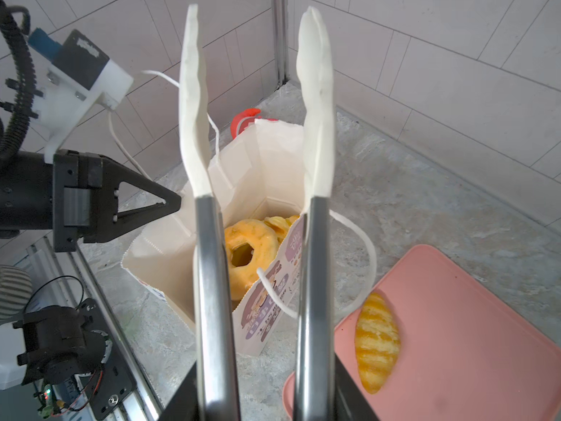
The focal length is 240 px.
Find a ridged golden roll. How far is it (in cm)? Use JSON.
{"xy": [378, 343], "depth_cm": 36.9}
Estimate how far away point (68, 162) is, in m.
0.163
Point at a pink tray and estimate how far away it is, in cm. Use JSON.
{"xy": [479, 365], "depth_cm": 38.1}
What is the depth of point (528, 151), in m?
0.437
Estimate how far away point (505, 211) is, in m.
0.492
